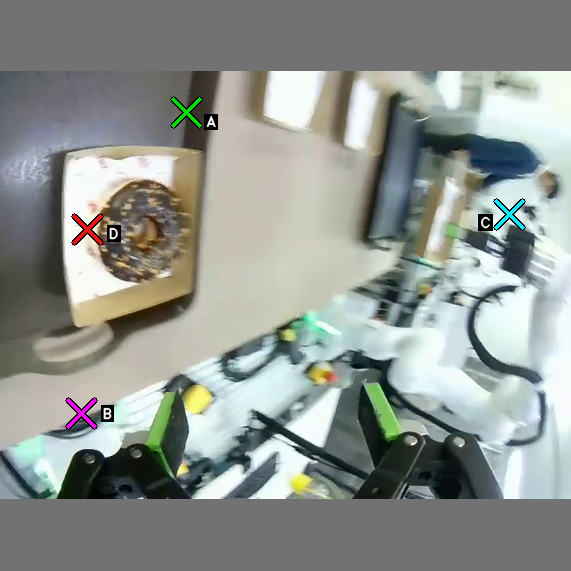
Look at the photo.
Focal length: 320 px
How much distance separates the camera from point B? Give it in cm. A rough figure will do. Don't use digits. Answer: thirty centimetres
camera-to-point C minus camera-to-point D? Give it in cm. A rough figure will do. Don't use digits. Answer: two hundred seventy-six centimetres
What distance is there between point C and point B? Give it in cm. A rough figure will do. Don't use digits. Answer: four hundred six centimetres
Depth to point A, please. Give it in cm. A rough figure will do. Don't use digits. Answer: twenty-eight centimetres
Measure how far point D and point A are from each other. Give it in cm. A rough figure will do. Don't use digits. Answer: fifteen centimetres
